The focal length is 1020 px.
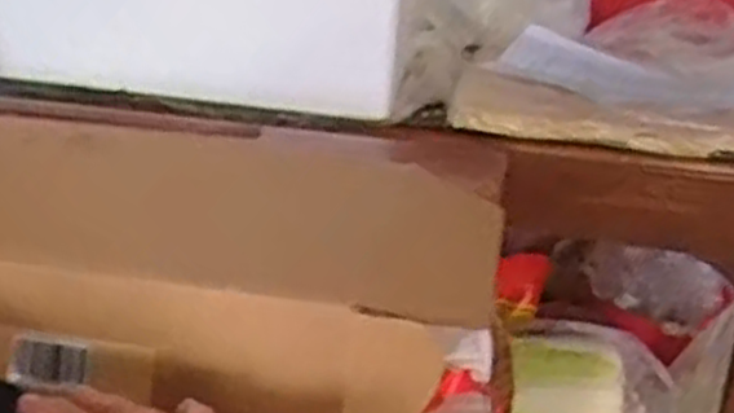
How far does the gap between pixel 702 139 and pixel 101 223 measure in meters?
0.624

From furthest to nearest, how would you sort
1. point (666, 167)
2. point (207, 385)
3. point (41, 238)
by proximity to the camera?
point (666, 167), point (41, 238), point (207, 385)

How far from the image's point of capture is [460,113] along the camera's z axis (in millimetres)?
1134

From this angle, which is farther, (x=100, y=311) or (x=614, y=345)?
(x=614, y=345)

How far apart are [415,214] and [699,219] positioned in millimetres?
490

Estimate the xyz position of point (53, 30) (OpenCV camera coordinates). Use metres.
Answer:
(-0.371, -0.208, 1.193)

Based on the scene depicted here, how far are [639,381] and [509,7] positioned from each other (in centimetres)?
50.6

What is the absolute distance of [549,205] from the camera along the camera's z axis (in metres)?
1.233

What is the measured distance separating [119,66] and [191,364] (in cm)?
71.4

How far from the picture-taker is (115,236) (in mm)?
834

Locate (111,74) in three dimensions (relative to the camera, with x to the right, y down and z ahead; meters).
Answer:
(-0.311, -0.161, 1.233)

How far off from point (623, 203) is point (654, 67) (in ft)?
0.677

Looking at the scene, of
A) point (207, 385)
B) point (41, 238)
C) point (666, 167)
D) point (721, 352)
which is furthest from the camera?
point (721, 352)

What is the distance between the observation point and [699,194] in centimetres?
113.3

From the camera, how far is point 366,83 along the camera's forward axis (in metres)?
1.196

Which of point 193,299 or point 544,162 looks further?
point 544,162

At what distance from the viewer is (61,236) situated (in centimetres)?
83.4

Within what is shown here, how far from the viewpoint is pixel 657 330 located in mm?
1456

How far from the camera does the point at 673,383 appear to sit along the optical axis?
1.348 m

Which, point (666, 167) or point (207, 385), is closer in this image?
point (207, 385)

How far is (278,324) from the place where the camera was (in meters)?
0.583

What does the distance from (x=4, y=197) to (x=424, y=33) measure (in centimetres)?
56.5

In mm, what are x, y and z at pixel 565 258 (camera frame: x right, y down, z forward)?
(302, 80, 1584)
